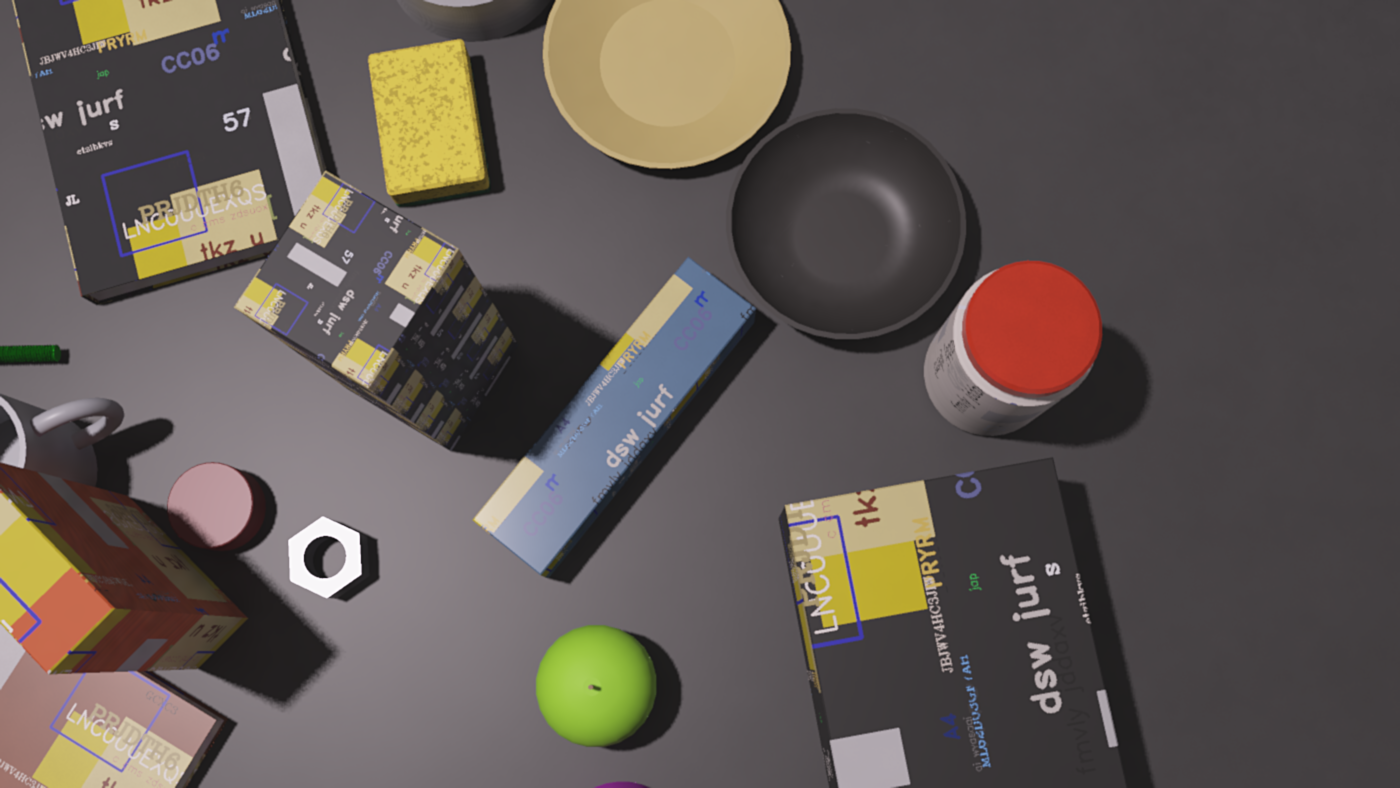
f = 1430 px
### i need the depth for the sponge located at (429,123)
Roughly is fine. Reply in plain English.
In this image, the depth of the sponge located at (429,123) is roughly 82 cm.

### Distance from the sponge located at (429,123) to the bowl located at (845,223)? Roughly is fine. Reply in plain English.
Measured point to point, the bowl located at (845,223) and the sponge located at (429,123) are 25 cm apart.

### Give the depth of the plate located at (666,74) relative to the camera. Roughly is fine. Reply in plain English.
The plate located at (666,74) appears at a camera distance of 85 cm.

### How much distance lies between the plate located at (666,74) and point (558,48), point to point? Roughly is fine. Reply in plain English.
distance from the plate located at (666,74) to point (558,48) is roughly 7 cm

